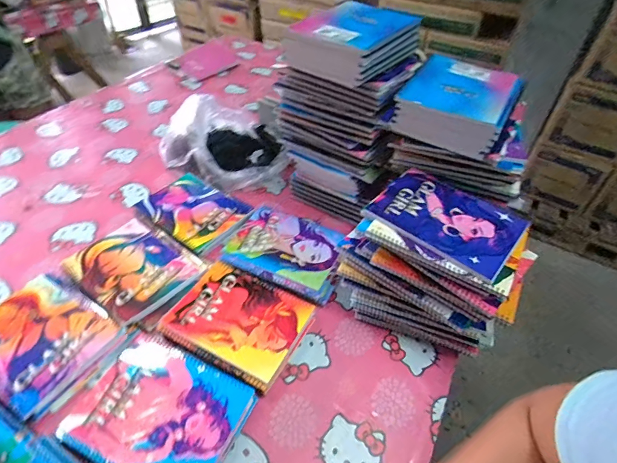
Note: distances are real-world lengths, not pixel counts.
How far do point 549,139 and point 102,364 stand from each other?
81.72 inches

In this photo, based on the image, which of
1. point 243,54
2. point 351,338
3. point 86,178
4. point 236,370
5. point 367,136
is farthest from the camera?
point 243,54

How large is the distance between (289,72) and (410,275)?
1.404 feet

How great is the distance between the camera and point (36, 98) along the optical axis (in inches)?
64.06

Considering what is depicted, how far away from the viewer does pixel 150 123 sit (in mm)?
1076

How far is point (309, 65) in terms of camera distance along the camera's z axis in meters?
0.637

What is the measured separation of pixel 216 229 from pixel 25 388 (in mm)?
369

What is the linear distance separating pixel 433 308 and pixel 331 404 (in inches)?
7.79

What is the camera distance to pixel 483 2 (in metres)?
1.798

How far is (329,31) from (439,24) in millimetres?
1637

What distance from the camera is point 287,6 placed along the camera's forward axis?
2.367 meters

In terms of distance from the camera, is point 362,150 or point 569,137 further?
point 569,137

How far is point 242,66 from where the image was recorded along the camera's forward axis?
138.4 centimetres

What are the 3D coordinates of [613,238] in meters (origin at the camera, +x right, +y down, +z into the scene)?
(1.521, 0.035, 1.897)

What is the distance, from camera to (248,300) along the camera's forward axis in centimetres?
62.5

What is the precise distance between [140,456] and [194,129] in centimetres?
61.1

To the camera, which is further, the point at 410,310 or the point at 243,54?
the point at 243,54

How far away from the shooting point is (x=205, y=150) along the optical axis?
83.0 centimetres

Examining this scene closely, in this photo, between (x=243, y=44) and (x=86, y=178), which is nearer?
(x=86, y=178)

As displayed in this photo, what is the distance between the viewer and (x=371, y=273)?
0.584 m

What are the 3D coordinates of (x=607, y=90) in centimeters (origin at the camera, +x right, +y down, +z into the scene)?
(119.0, -56.3, 151.5)

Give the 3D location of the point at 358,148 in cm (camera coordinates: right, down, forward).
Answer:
(9.2, -15.3, 70.5)

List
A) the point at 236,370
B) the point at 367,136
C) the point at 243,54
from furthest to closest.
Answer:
1. the point at 243,54
2. the point at 367,136
3. the point at 236,370
